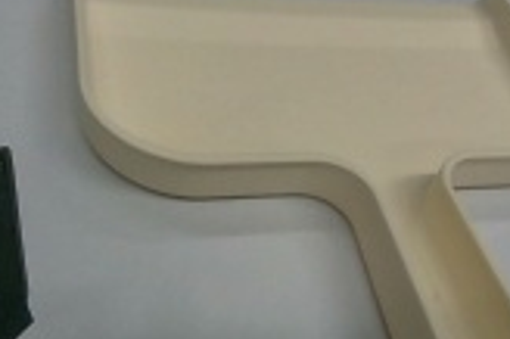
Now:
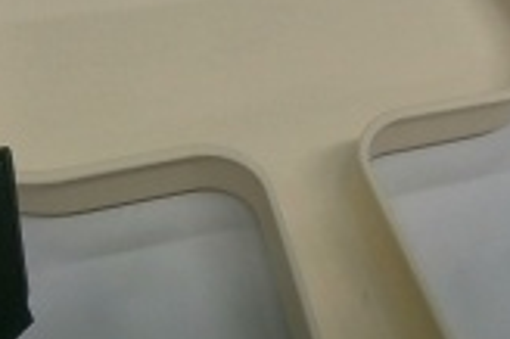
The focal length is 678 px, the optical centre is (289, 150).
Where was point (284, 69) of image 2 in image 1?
[364, 112]
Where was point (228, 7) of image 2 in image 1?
[315, 56]
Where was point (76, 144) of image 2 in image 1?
[197, 144]
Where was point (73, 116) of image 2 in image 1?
[193, 122]
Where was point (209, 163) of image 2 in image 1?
[321, 171]
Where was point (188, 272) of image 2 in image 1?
[295, 258]
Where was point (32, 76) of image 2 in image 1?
[157, 85]
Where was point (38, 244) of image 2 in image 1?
[169, 219]
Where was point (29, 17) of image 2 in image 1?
[150, 37]
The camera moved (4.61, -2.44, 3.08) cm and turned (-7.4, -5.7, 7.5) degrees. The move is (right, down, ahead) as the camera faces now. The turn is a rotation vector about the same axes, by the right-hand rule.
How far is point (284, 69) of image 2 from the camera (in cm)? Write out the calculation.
Same point in image 1: (364, 112)
Lens distortion: small
Corrected for the turn = (364, 112) rotated by (7.4, 5.7, -7.5) degrees = (423, 7)
Parallax in x = 423 − 284 = 139 px
Pixels from centre = 423 − 289 = 134 px
Depth = (focal length × move right − pixels from centre × move ahead) ÷ parallax = (678 × 4.61 − 134 × 3.08) ÷ 139 = (3125.58 − 412.72) ÷ 139 = 2712.86 ÷ 139 = 19.5 cm
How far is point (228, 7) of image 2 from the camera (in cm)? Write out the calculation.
Same point in image 1: (315, 56)
Lens distortion: small
Corrected for the turn = (315, 56) rotated by (7.4, 5.7, -7.5) degrees = (366, -44)
Parallax in x = 366 − 228 = 138 px
Pixels from centre = 366 − 289 = 77 px
Depth = (focal length × move right − pixels from centre × move ahead) ÷ parallax = (678 × 4.61 − 77 × 3.08) ÷ 138 = (3125.58 − 237.16) ÷ 138 = 2888.42 ÷ 138 = 20.9 cm
